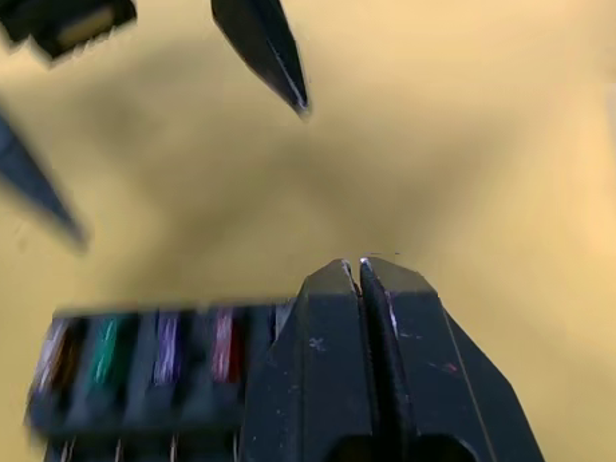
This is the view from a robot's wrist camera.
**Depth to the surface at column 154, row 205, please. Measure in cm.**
19.9 centimetres

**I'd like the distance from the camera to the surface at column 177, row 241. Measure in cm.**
18.8 centimetres

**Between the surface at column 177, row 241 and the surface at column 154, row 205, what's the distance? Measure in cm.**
2.1 centimetres

